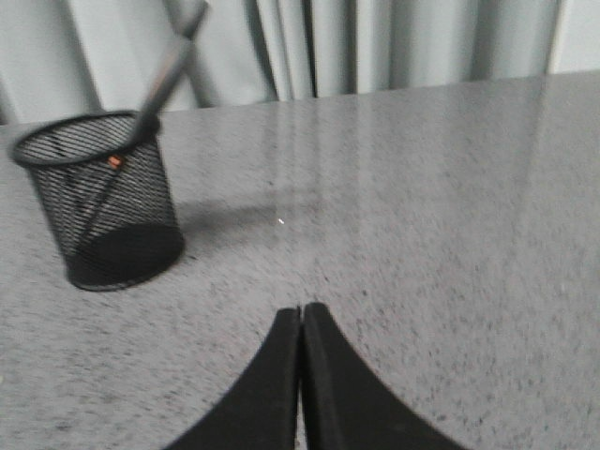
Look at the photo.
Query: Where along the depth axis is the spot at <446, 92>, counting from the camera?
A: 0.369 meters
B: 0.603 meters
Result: B: 0.603 meters
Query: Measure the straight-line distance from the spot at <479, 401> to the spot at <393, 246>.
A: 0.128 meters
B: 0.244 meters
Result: A: 0.128 meters
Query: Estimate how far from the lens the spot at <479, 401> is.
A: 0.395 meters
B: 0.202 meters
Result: B: 0.202 meters
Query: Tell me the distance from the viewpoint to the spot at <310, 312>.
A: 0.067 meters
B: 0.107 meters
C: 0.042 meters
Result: B: 0.107 meters
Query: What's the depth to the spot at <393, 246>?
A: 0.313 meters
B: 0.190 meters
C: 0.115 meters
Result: A: 0.313 meters
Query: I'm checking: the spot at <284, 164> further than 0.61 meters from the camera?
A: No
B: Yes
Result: A: No
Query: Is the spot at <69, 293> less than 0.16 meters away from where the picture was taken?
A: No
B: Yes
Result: A: No
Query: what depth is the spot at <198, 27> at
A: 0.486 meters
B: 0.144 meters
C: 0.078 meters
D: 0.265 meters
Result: D: 0.265 meters
